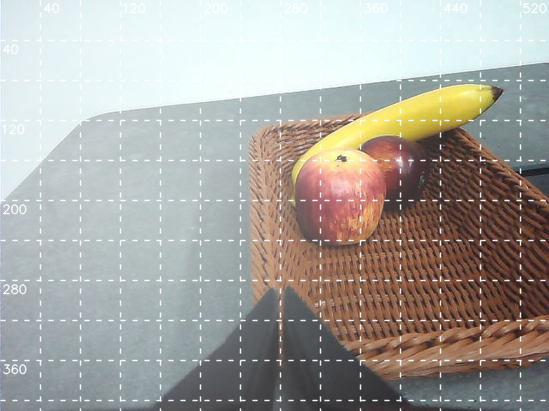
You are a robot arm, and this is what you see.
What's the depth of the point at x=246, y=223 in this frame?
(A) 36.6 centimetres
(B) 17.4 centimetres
(A) 36.6 centimetres
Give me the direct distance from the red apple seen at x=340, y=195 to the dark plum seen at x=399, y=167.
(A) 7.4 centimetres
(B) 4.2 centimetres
(A) 7.4 centimetres
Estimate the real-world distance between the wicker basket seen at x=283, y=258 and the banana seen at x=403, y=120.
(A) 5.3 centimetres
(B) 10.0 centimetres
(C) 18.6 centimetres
(C) 18.6 centimetres
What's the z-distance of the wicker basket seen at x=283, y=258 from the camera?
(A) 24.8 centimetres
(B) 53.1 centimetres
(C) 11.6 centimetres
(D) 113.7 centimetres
(A) 24.8 centimetres
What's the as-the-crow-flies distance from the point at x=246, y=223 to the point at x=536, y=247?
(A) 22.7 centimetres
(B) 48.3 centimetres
(A) 22.7 centimetres
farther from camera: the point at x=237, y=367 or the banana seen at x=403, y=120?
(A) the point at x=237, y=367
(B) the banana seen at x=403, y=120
(B) the banana seen at x=403, y=120
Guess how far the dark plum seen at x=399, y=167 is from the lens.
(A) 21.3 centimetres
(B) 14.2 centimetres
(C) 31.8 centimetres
(C) 31.8 centimetres
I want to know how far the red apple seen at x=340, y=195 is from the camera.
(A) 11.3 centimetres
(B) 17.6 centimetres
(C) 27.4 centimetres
(C) 27.4 centimetres
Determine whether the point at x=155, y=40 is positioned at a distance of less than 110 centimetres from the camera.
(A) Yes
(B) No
(A) Yes
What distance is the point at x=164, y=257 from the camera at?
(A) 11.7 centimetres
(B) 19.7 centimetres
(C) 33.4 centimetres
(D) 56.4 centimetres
(C) 33.4 centimetres
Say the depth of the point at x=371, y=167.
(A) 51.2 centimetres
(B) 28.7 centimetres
(B) 28.7 centimetres
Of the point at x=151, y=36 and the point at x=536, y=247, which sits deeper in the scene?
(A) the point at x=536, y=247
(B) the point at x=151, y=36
(B) the point at x=151, y=36
